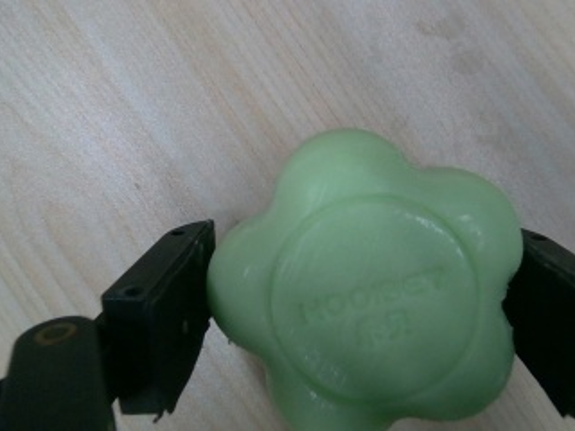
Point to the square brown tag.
I don't see any square brown tag in this image.

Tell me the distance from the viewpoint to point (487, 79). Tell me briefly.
About 10.0 cm.

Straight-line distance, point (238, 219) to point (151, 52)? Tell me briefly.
Around 5.0 cm.

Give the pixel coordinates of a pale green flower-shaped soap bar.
(363, 288)

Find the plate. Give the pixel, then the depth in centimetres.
I can't answer that: there isn't a plate in the photo.

